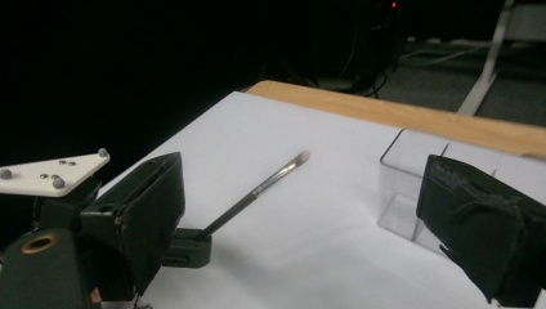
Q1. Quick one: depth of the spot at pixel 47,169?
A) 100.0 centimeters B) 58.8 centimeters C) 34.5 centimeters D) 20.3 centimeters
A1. D

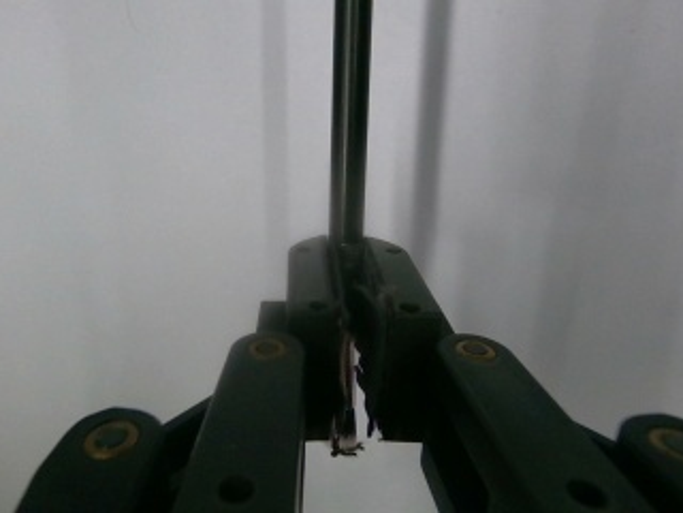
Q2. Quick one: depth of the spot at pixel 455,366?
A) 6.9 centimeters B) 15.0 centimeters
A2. A

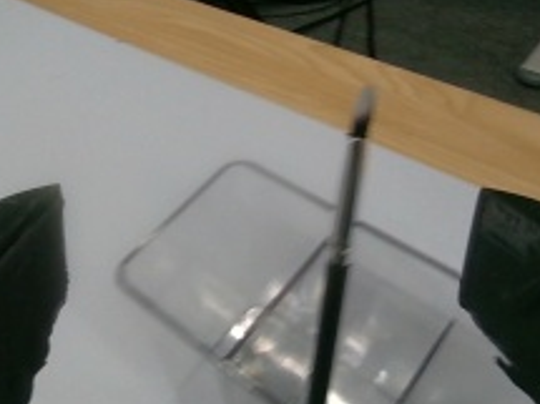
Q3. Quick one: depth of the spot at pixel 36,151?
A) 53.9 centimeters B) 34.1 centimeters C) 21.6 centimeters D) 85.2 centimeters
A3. B

